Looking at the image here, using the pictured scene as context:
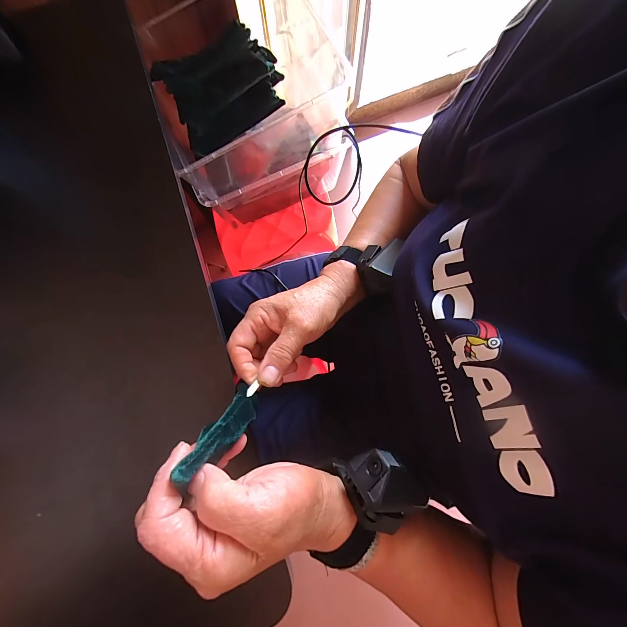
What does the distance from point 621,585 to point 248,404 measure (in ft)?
0.70

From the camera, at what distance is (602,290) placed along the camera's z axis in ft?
0.46

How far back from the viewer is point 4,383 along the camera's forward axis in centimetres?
43.6

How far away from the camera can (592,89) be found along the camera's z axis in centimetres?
13.8

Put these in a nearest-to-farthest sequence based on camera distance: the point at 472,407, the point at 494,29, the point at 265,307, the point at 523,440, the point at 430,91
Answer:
the point at 523,440 → the point at 472,407 → the point at 265,307 → the point at 430,91 → the point at 494,29

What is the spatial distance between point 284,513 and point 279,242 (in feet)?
1.84

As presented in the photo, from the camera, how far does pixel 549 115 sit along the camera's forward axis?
152mm

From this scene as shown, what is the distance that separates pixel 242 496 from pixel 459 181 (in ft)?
0.83

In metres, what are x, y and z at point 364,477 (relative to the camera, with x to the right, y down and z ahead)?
(0.033, 0.105, 0.188)

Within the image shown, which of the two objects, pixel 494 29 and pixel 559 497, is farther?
pixel 494 29

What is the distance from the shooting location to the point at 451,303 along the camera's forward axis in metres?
0.20

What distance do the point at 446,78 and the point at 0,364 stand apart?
5.254 feet

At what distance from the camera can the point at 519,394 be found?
16.9 cm

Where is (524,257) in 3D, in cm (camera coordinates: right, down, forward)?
(12.0, -3.2, 16.8)

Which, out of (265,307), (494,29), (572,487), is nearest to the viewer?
(572,487)

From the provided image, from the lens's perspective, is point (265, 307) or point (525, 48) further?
point (265, 307)

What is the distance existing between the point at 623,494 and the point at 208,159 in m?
0.50

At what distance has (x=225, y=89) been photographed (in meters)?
0.54

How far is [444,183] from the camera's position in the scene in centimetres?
25.2

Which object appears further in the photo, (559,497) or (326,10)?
(326,10)

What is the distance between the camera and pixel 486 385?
0.18 metres

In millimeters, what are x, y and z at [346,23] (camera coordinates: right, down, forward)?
(96, -849, 864)

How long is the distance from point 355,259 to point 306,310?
0.09 meters
